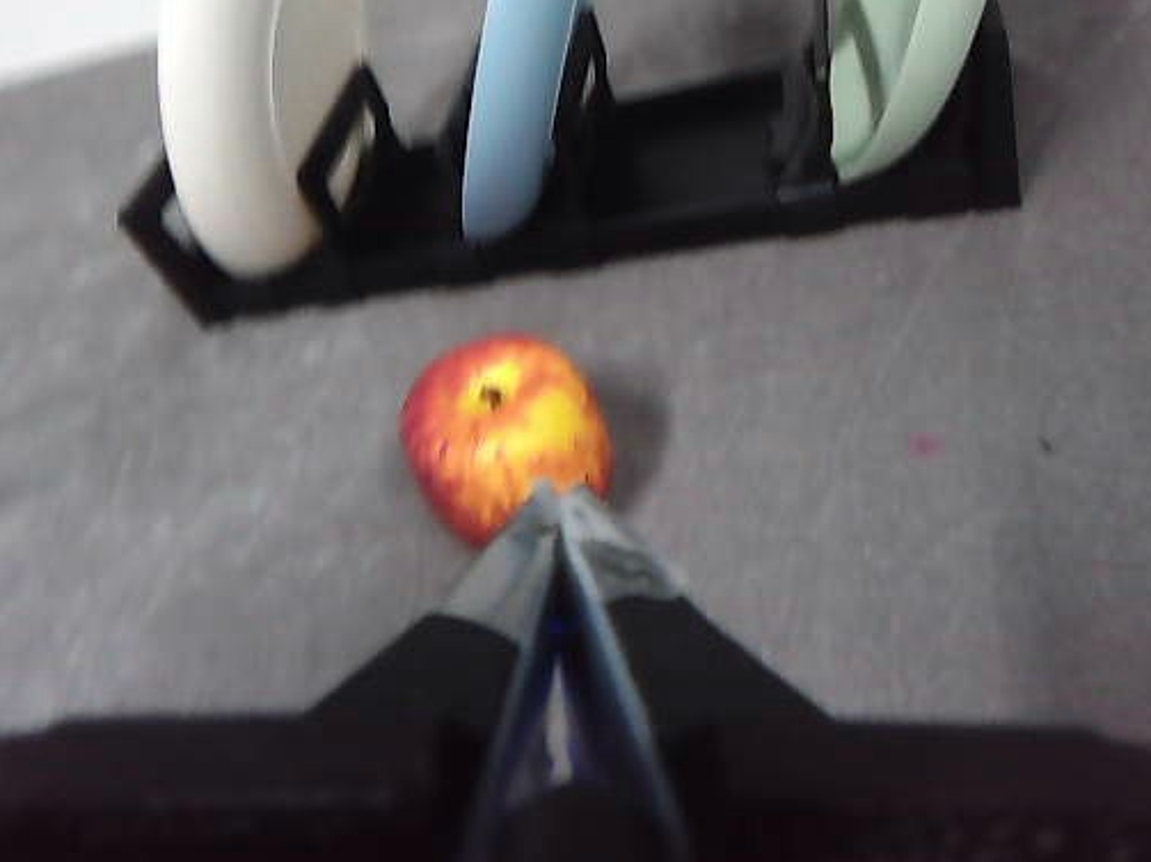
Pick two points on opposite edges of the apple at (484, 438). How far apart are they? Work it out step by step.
Physical size ≈ 6.6 cm
Edge pixels: (412, 469), (594, 394)
Size in pixels = sqrt((594 - 412)^2 + (469 - 394)^2) = 197 px
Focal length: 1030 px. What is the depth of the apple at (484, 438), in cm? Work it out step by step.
Distance = focal length * physical size / size in pixels = 1030 * 6.6 / 197 = 34.5 cm
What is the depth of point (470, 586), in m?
0.10
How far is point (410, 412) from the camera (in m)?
0.35
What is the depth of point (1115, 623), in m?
0.29
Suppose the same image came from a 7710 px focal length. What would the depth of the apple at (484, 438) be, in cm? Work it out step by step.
Distance = focal length * physical size / size in pixels = 7710 * 6.6 / 197 = 258.3 cm
